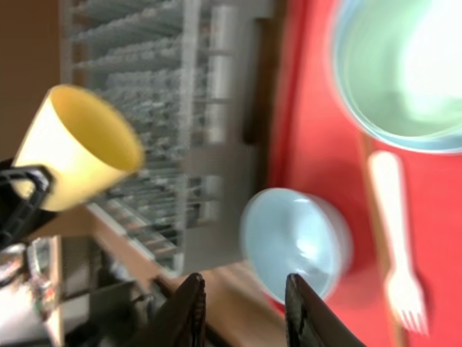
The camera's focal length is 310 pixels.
The rack at x=161, y=53 is at a depth of 497 mm.
The vector from the rack at x=161, y=53 to the thin pale handle at x=385, y=163 has a length of 387 mm.
Taking its longest dimension, the thin pale handle at x=385, y=163 measures about 103 mm.
Measured from the camera, the thin pale handle at x=385, y=163 is 271 mm away.
